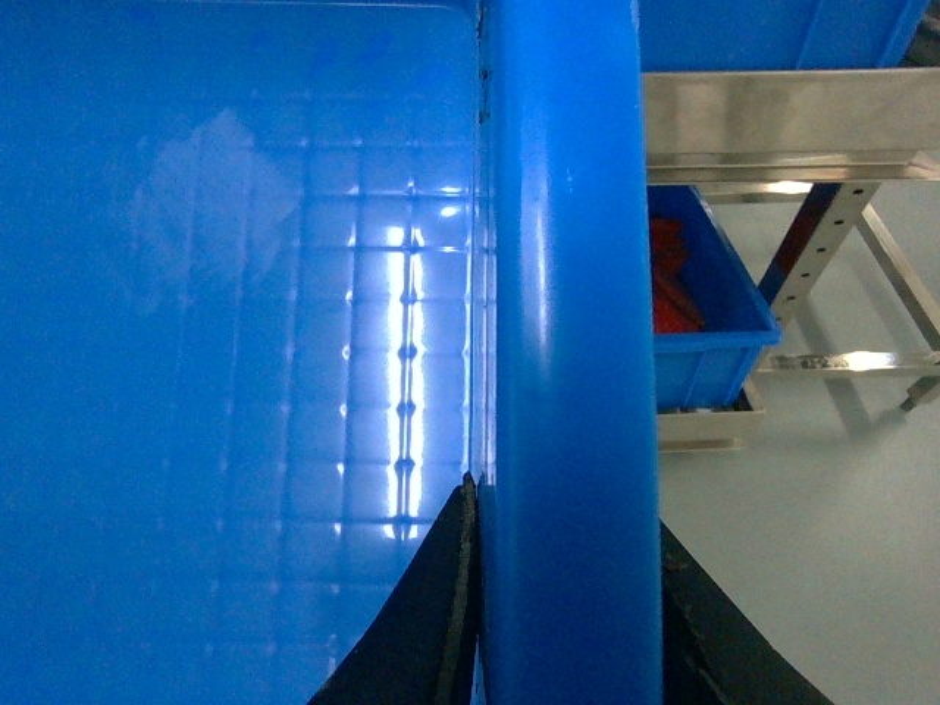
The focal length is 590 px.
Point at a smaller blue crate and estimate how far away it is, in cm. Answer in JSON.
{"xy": [702, 367], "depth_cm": 92.6}
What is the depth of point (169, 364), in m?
0.219
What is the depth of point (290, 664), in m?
0.193
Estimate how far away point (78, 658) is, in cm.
19.7
